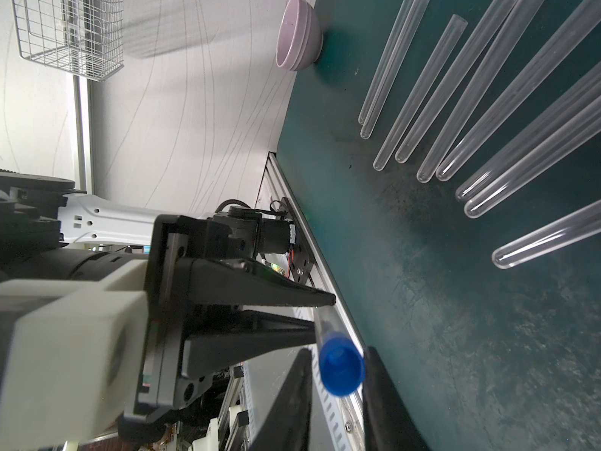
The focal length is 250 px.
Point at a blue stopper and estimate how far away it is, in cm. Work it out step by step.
Pixel: (340, 358)
Edges: (319, 364), (364, 364)
Size in pixels = 364 − 319 = 45 px
Real size ≈ 1.5 cm
Depth = focal length × real size ÷ size in pixels = 250 × 1.5 ÷ 45 = 8.3 cm
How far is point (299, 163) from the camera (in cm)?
53.1
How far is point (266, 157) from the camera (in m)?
0.709
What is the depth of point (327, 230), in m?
0.402
